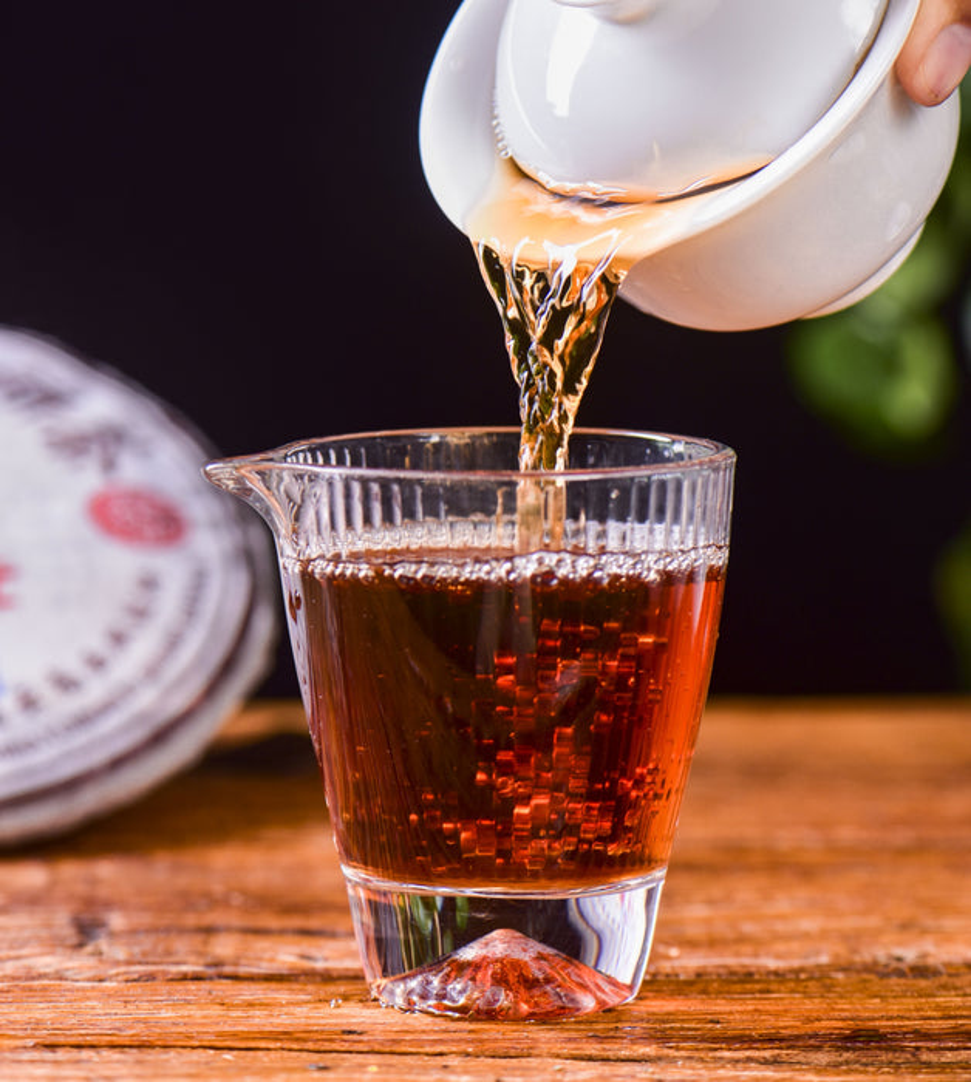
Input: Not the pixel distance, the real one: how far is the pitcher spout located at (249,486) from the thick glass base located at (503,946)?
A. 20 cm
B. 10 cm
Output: B
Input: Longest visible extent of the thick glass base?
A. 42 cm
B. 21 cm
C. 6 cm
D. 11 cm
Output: C
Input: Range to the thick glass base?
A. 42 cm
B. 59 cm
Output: A
